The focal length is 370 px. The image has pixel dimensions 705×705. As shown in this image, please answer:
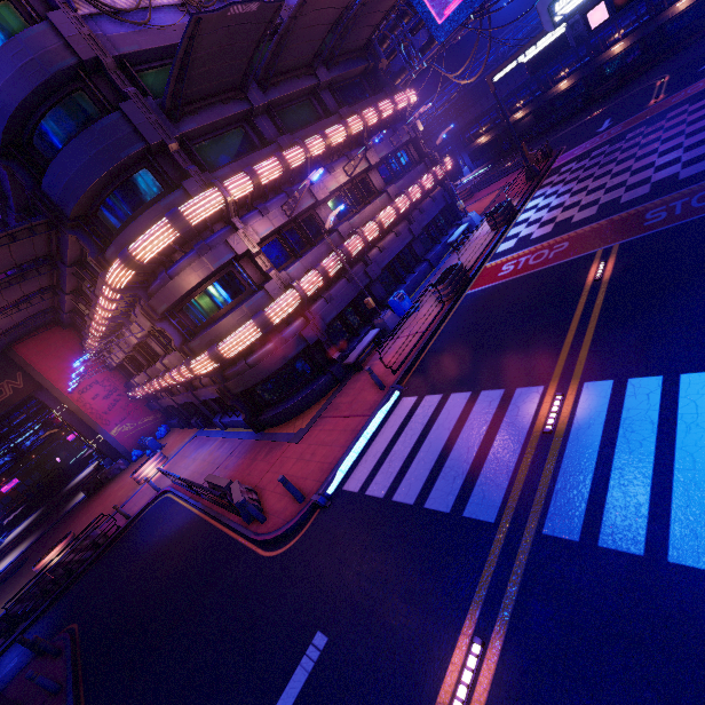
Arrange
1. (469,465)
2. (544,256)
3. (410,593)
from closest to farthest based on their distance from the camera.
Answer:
(410,593)
(469,465)
(544,256)

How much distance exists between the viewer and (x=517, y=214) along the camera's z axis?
21814 millimetres

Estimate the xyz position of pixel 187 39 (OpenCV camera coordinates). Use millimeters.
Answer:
(-5080, -9636, 11433)

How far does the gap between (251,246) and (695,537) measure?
15.0 metres

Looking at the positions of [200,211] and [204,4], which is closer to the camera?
[200,211]

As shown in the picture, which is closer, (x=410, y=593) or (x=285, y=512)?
(x=410, y=593)

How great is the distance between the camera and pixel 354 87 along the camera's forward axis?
21.9 meters

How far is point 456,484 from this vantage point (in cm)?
815

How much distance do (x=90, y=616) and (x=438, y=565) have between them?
48.1 ft

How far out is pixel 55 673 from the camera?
11732 millimetres

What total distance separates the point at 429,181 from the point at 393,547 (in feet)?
69.4

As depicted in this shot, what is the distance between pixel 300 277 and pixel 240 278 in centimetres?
261

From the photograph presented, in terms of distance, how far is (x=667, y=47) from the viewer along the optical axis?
33952 mm

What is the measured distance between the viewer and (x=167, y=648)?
31.8ft

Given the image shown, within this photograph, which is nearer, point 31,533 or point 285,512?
point 285,512

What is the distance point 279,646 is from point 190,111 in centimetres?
1773

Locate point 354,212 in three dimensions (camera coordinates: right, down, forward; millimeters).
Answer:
(117, -7611, 19959)

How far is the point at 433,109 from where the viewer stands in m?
47.0

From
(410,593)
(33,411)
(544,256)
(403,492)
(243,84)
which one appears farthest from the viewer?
(33,411)

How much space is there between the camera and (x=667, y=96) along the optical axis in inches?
888

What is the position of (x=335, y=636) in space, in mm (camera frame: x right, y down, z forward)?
(-309, 5436, 6966)

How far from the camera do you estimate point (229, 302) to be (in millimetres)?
15667

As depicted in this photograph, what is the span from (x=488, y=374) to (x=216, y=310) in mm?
11259
